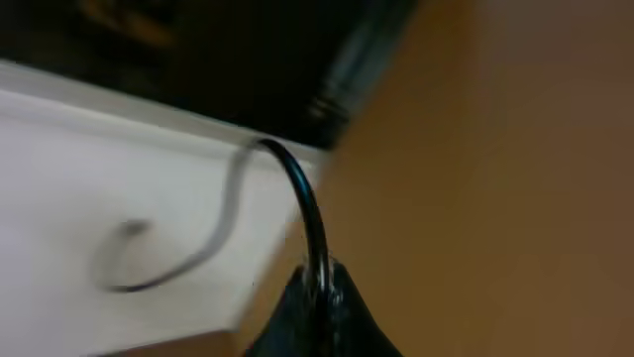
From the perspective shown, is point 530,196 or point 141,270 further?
point 141,270

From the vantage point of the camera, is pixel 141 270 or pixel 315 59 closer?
pixel 141 270

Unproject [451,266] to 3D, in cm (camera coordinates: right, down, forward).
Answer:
(14.2, 9.2, 33.0)

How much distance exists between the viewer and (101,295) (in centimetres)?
39.8

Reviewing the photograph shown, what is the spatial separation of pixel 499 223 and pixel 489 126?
94 mm

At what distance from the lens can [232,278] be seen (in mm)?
526

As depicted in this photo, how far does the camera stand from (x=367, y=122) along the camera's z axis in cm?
42.3

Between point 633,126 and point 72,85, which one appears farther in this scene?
point 72,85

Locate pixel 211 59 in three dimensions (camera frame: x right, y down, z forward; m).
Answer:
(-0.129, -0.149, 0.404)

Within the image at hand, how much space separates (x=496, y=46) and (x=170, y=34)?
1.151 feet

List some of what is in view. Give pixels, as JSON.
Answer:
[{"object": "black cord", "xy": [309, 223]}]

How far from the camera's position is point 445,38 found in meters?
0.35

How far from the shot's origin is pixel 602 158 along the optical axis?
25.1 centimetres

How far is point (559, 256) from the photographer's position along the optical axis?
0.27 meters

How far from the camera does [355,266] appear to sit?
421 mm

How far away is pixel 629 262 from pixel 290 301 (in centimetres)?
29.4

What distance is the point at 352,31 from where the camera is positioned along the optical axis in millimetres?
472

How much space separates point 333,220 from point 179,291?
251mm
